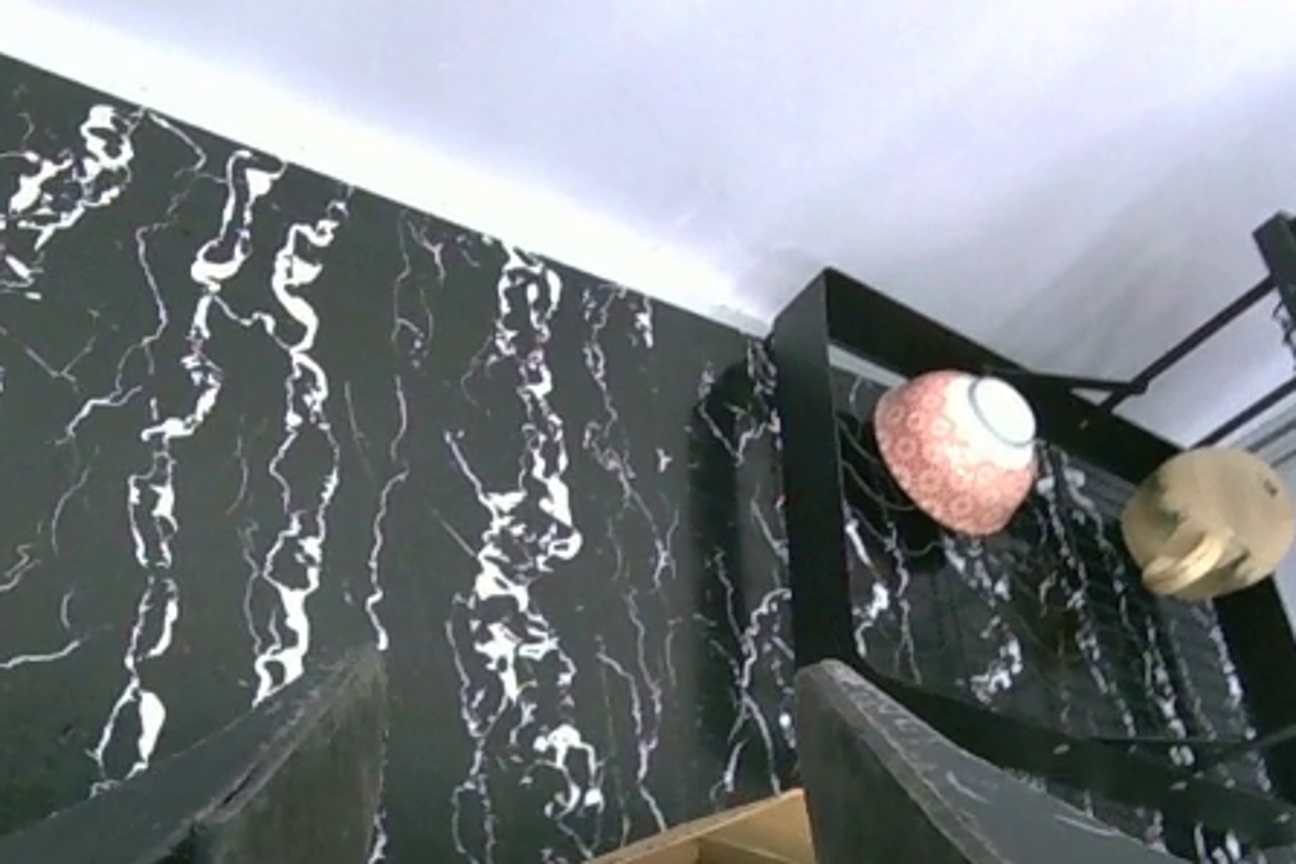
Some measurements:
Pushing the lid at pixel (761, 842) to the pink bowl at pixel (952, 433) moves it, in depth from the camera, farther
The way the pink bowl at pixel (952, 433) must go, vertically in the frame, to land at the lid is down.
